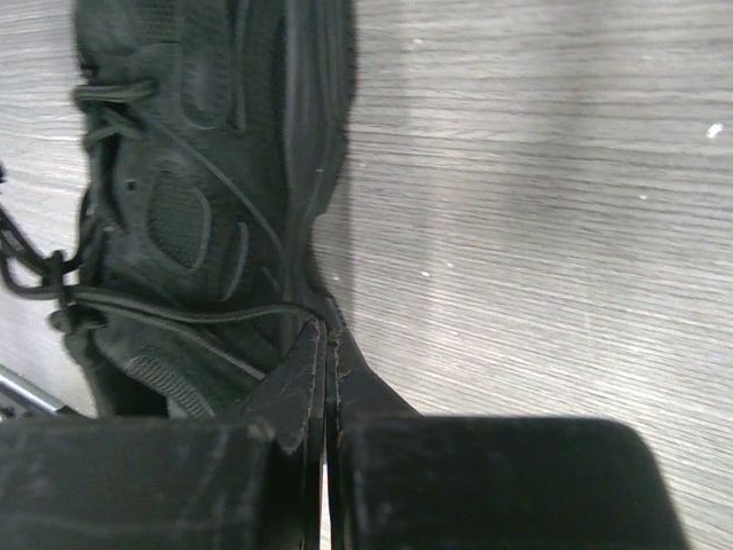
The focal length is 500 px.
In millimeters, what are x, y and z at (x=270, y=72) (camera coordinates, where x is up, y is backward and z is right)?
(64, -156, -31)

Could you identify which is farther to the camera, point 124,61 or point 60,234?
point 60,234

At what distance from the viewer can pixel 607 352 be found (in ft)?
0.593

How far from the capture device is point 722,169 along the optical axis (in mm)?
145

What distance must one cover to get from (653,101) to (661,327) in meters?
0.072

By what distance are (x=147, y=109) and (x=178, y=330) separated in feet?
0.223

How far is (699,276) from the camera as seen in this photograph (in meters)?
0.157

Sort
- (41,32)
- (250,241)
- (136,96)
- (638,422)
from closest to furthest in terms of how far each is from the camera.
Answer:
(136,96) → (250,241) → (638,422) → (41,32)

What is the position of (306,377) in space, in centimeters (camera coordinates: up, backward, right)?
(-2.0, -9.6, -1.2)

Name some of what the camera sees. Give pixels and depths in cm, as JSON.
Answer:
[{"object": "shoe", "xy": [192, 149], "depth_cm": 14.7}]

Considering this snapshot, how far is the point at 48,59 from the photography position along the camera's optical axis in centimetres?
27.6

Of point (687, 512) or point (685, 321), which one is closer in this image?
point (685, 321)

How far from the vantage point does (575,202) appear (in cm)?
16.7

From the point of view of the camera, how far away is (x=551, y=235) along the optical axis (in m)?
0.175

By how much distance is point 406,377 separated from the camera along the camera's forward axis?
23.1 cm

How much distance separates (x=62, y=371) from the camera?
0.437m

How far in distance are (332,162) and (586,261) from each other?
100 mm

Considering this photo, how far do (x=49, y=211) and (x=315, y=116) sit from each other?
0.265m
